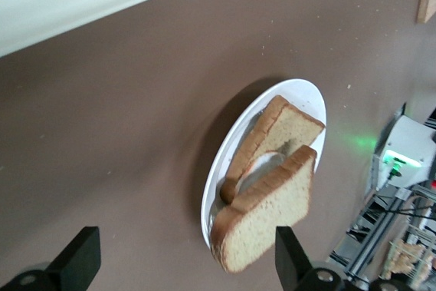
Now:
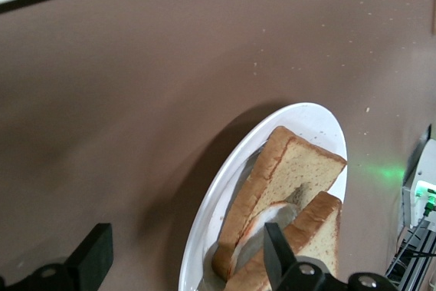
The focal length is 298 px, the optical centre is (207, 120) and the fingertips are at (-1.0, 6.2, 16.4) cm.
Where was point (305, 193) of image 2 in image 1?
[291, 147]
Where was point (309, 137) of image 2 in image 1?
[299, 104]
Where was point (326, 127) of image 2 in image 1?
[312, 98]
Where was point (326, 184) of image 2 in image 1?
[308, 142]
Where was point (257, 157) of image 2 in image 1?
[259, 117]
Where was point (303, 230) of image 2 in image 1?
[287, 169]
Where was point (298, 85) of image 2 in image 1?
[294, 64]
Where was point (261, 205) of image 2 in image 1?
[259, 151]
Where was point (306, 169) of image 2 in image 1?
[293, 128]
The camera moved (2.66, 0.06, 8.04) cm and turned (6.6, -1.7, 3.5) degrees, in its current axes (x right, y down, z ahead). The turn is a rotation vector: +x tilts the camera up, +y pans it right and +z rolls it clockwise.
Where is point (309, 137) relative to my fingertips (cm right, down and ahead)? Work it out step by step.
In image 1: (299, 104)
Lens distortion: small
Corrected for the turn = (299, 104) rotated by (-6.6, 1.7, -3.5) degrees = (309, 132)
Parallax in y = 132 - 137 = -5 px, too small to triangulate
Depth: about 26.8 cm
Right of the camera = (x - centre x) * depth / focal length = (309 - 207) * 26.8 / 298 = 9.2 cm
Down from the camera = (y - centre y) * depth / focal length = (137 - 120) * 26.8 / 298 = 1.5 cm
Offset = (right, down, depth) - fingertips = (9.2, 1.5, 26.8) - (-1.0, 6.2, 16.4) = (10.2, -4.7, 10.4) cm
Between the fingers? no
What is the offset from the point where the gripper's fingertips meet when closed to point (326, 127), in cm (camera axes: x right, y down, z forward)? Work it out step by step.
In image 1: (312, 98)
Lens distortion: small
Corrected for the turn = (312, 98) rotated by (-6.6, 1.7, -3.5) degrees = (321, 126)
Parallax in x = 321 - 326 = -5 px, too small to triangulate
Depth: about 27.7 cm
Right of the camera = (x - centre x) * depth / focal length = (326 - 207) * 27.7 / 298 = 11.1 cm
Down from the camera = (y - centre y) * depth / focal length = (127 - 120) * 27.7 / 298 = 0.7 cm
Offset = (right, down, depth) - fingertips = (11.1, 0.7, 27.7) - (-1.0, 6.2, 16.4) = (12.1, -5.5, 11.3) cm
Between the fingers? no
